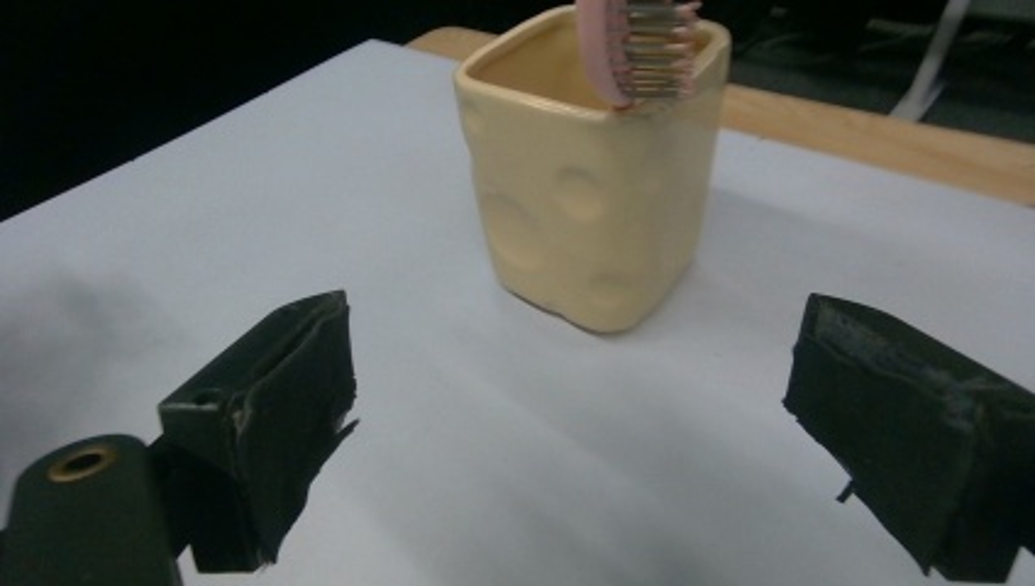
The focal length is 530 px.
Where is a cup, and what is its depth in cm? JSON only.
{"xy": [596, 208], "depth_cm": 18.2}
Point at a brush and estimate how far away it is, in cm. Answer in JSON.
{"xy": [635, 45], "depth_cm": 14.0}
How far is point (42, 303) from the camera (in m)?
0.309
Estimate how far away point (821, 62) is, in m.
1.619
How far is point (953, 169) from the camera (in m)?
0.319
